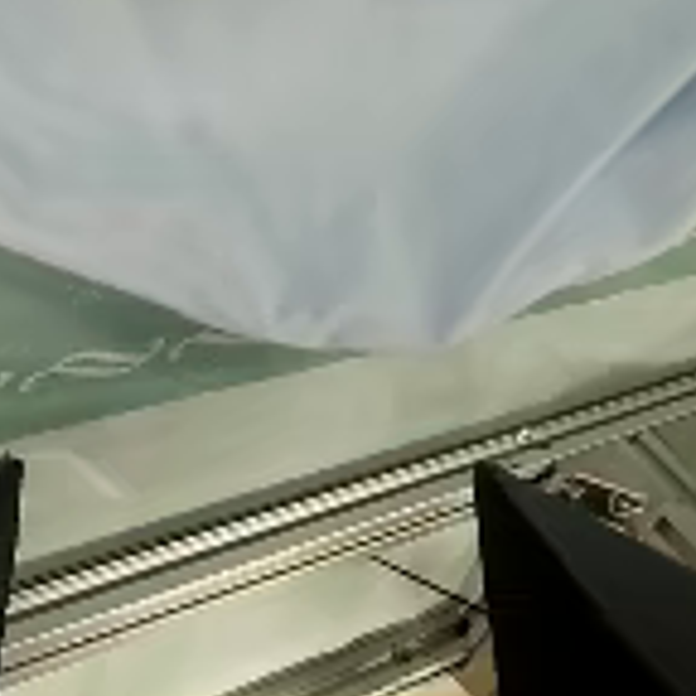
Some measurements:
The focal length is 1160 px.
In terms of distance to the camera, which is greater: the surface at x=224, y=413 or the surface at x=147, y=316? Answer: the surface at x=224, y=413
What depth does the camera see the surface at x=253, y=306 at? Answer: 27.3 cm
Say the depth of the surface at x=625, y=442. Answer: 42.5 cm
Find the depth of the surface at x=273, y=534. Answer: 35.8 cm
Give me the range from the camera to the surface at x=157, y=567. Answer: 33.5 cm
Could you estimate how far the surface at x=234, y=471 is from the camera? Answer: 32.1 cm
